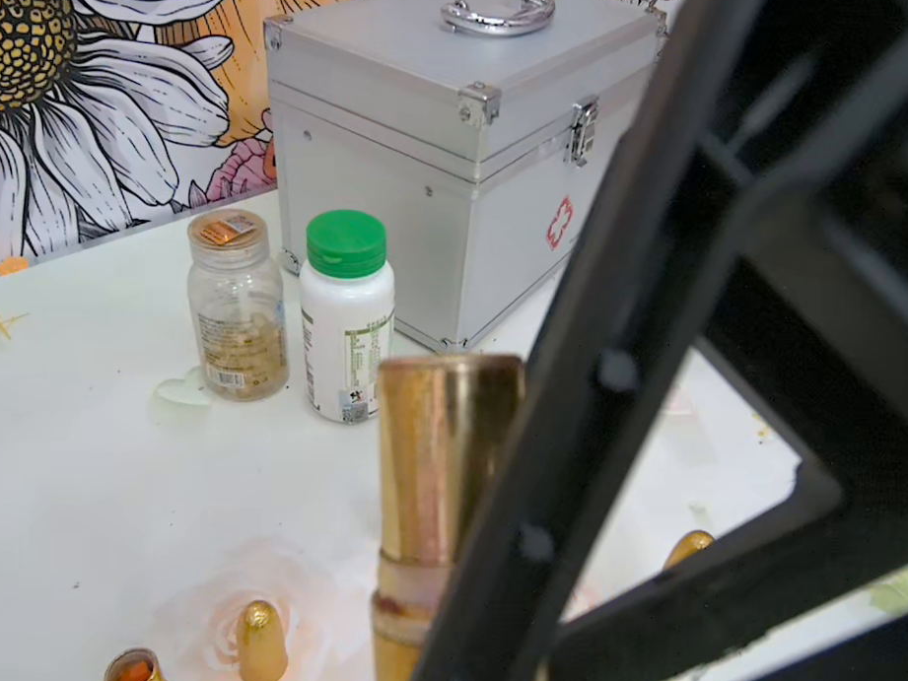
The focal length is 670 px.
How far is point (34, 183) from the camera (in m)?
0.48
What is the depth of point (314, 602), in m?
0.31
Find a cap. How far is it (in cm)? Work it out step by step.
Position in the image: (344, 233)
Endpoints: (307, 244), (386, 244)
Apparent size = 386 − 307 = 79 px
True size ≈ 3.9 cm
Distance = focal length × true size ÷ apparent size = 670 × 3.9 ÷ 79 = 33.1 cm
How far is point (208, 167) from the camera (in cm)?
57.3
